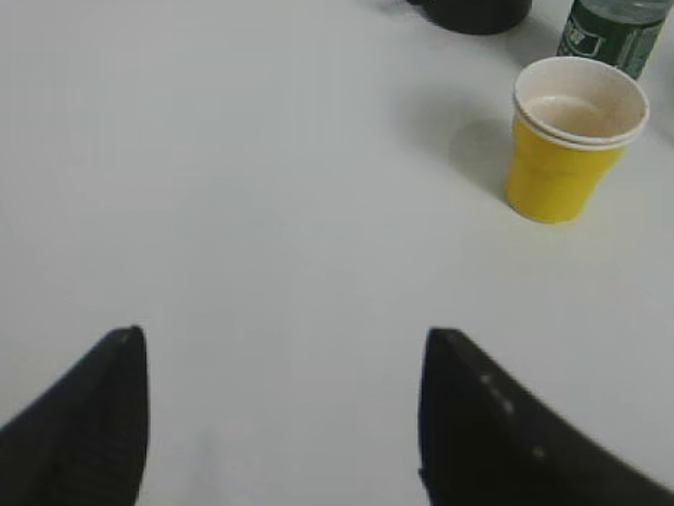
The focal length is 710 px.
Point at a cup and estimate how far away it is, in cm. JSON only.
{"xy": [581, 110], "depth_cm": 42.6}
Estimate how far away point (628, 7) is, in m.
0.458
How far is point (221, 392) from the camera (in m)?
0.370
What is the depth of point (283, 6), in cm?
61.9
